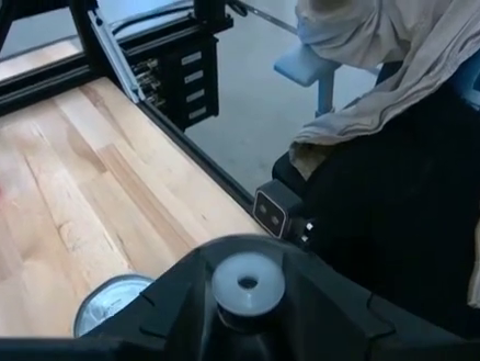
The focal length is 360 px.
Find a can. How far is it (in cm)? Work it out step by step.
Pixel: (112, 296)
Edges: (74, 324), (141, 275)
Apparent span = √((141 − 74)² + (324 − 275)²) = 83 px
Actual span ≈ 6.9 cm
Depth = focal length × actual span / apparent span = 360 × 6.9 / 83 = 29.9 cm
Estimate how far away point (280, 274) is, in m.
0.103
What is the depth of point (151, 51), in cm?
64.0
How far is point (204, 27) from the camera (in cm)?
67.5
